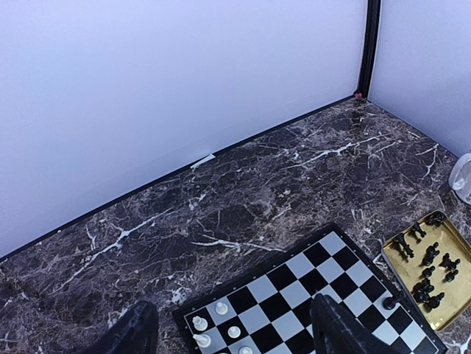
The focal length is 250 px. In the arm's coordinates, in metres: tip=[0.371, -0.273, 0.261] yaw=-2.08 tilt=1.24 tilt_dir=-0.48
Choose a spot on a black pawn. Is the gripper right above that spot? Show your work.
Black pawn: pixel (427, 272)
Going straight down, the gripper lands: below the picture
Offset right in the picture ≈ 0.288 m
Offset up in the picture ≈ 0.083 m
Picture right, in the arm's axes = (cos(yaw), sin(yaw)) = (cos(-2.08), sin(-2.08)) = (-0.487, -0.873)
Picture up, in the arm's axes = (-sin(yaw), cos(yaw)) = (0.873, -0.487)
Move = offset right · picture right + offset up · picture up = 0.288 · (-0.487, -0.873) + 0.083 · (0.873, -0.487) = (-0.068, -0.292) m
Target = tip + move = (0.371, -0.273) + (-0.068, -0.292) = (0.303, -0.565) m
Length of the move = √((-0.068)² + (-0.292)²) = 0.300 m
Lined up (within 0.02 m)? 0.300 ≥ 0.02, so no
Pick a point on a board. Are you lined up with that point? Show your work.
Board: pixel (268, 302)
Going straight down, the gripper lands: below the picture
Offset right in the picture ≈ 0.027 m
Offset up in the picture ≈ 0.081 m
Picture right, in the arm's axes = (cos(yaw), sin(yaw)) = (cos(-2.08), sin(-2.08)) = (-0.487, -0.873)
Picture up, in the arm's axes = (-sin(yaw), cos(yaw)) = (0.873, -0.487)
Move = offset right · picture right + offset up · picture up = 0.027 · (-0.487, -0.873) + 0.081 · (0.873, -0.487) = (0.058, -0.063) m
Target = tip + move = (0.371, -0.273) + (0.058, -0.063) = (0.429, -0.336) m
Length of the move = √(0.058² + (-0.063)²) = 0.086 m
Lined up (within 0.02 m)? 0.086 ≥ 0.02, so no
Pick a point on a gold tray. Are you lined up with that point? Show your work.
Gold tray: pixel (413, 267)
Going straight down, the gripper lands: below the picture
Offset right in the picture ≈ 0.267 m
Offset up in the picture ≈ 0.100 m
Picture right, in the arm's axes = (cos(yaw), sin(yaw)) = (cos(-2.08), sin(-2.08)) = (-0.487, -0.873)
Picture up, in the arm's axes = (-sin(yaw), cos(yaw)) = (0.873, -0.487)
Move = offset right · picture right + offset up · picture up = 0.267 · (-0.487, -0.873) + 0.100 · (0.873, -0.487) = (-0.043, -0.282) m
Target = tip + move = (0.371, -0.273) + (-0.043, -0.282) = (0.328, -0.555) m
Length of the move = √((-0.043)² + (-0.282)²) = 0.285 m
Lined up (within 0.02 m)? 0.285 ≥ 0.02, so no
